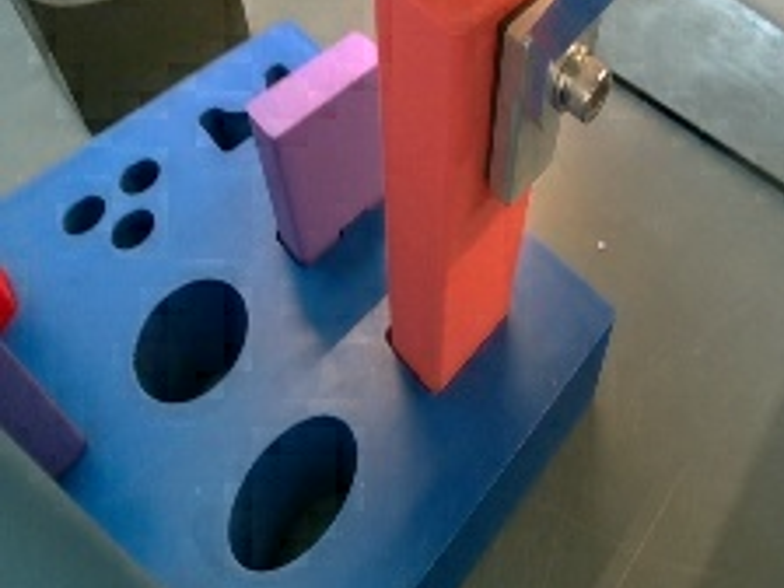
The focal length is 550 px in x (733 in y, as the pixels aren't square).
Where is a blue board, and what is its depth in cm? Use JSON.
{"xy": [463, 449], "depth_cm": 18.2}
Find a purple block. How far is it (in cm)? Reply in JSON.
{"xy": [320, 141], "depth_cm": 20.7}
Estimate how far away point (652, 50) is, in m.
0.341
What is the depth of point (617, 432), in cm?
23.4
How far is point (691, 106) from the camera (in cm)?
32.6
